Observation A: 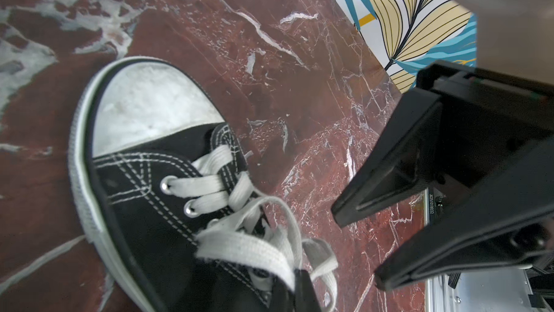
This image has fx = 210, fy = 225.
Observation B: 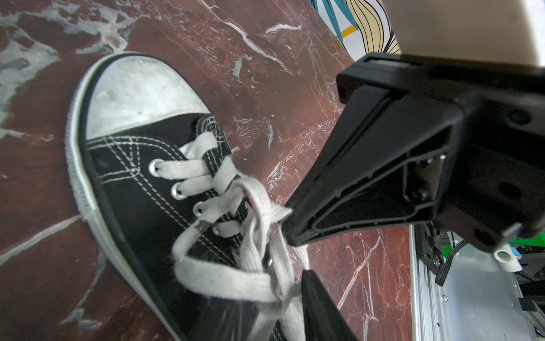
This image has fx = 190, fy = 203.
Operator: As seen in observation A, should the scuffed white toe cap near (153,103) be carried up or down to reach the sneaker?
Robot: Down.
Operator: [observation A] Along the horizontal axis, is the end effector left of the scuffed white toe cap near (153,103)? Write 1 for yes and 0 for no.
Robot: 0
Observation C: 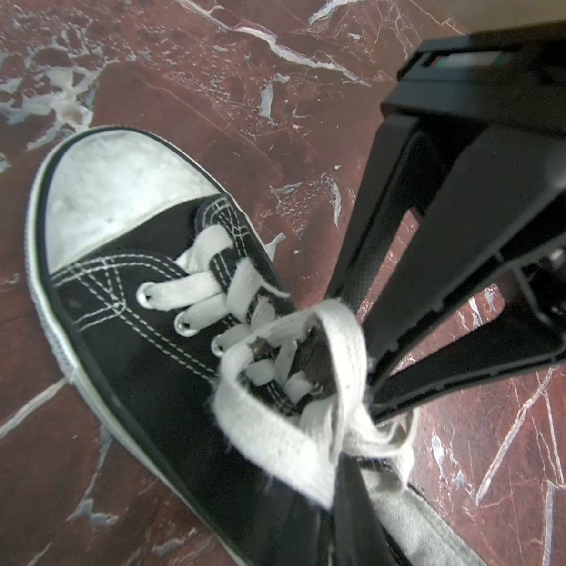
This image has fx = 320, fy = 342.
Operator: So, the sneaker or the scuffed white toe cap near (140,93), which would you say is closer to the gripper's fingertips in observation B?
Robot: The sneaker.
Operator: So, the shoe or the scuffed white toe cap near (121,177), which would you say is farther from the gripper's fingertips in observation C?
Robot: The scuffed white toe cap.
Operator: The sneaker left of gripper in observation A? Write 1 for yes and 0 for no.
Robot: 1
